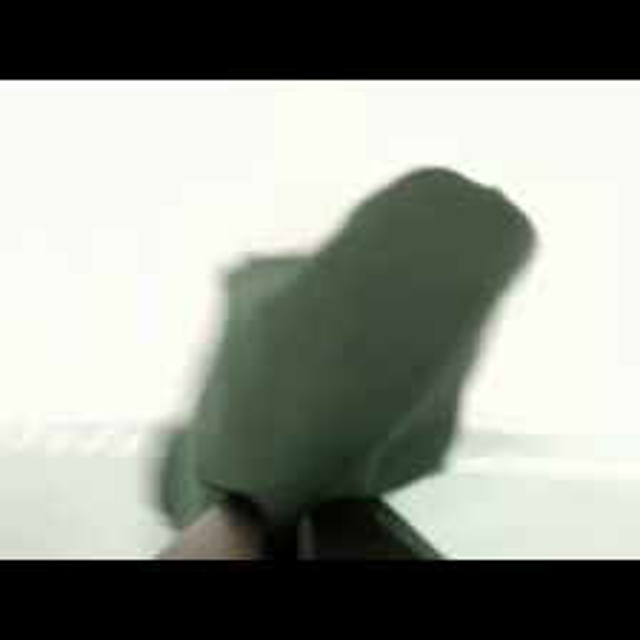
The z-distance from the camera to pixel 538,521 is 36.0 centimetres.
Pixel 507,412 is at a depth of 37.3 centimetres.
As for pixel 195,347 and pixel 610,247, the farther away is pixel 195,347.
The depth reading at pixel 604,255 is 36.0 centimetres.
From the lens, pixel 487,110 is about 39.7 centimetres away.
